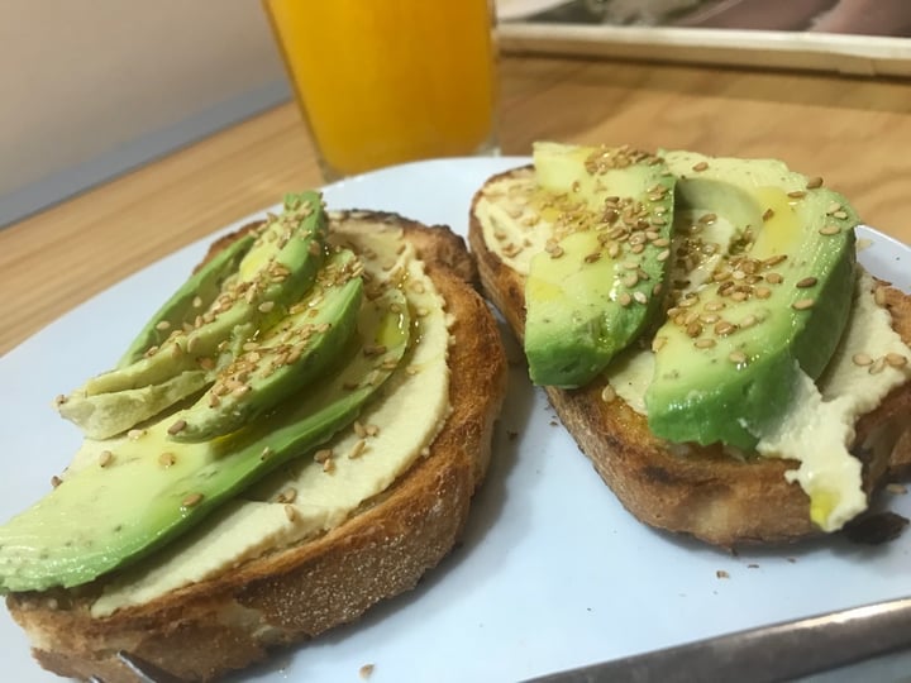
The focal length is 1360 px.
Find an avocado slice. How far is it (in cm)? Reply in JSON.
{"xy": [749, 299], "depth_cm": 30.8}
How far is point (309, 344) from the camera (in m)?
0.323
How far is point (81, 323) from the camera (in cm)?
41.7
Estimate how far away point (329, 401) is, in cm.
33.0
